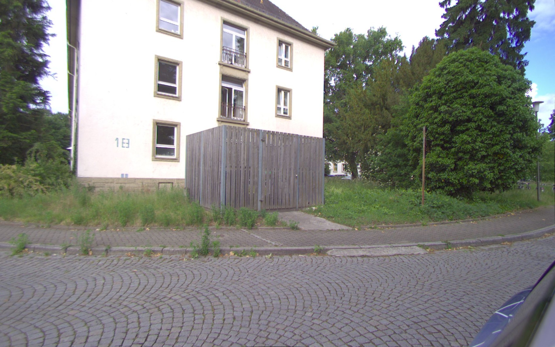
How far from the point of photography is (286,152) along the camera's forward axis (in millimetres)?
9491

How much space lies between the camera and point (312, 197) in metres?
10.2

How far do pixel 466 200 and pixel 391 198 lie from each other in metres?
2.93

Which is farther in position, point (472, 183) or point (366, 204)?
point (472, 183)

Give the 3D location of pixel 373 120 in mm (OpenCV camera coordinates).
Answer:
(8121, -3892, 23264)

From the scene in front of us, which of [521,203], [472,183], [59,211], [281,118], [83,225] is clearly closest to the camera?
[83,225]

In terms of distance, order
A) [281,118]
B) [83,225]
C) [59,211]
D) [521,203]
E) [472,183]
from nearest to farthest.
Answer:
1. [83,225]
2. [59,211]
3. [472,183]
4. [521,203]
5. [281,118]

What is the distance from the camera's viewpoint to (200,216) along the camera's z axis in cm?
773

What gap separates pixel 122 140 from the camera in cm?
1517

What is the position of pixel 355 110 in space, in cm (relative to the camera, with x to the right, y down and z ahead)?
(669, -470, 2361)

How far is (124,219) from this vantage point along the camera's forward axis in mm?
7246

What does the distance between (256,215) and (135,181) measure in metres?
10.7

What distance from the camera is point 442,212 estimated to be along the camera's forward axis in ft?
31.3

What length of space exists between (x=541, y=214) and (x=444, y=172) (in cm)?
375

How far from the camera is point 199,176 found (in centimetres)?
968

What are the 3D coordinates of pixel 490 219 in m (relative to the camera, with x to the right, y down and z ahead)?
(7.44, 1.62, 9.85)

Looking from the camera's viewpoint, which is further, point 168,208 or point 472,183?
point 472,183

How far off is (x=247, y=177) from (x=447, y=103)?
9.69 meters

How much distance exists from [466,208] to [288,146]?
6.38m

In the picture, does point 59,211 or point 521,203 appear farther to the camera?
point 521,203

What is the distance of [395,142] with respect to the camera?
1689 cm

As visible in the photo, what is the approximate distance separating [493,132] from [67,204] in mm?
15681

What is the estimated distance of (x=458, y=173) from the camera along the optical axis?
12.2 m
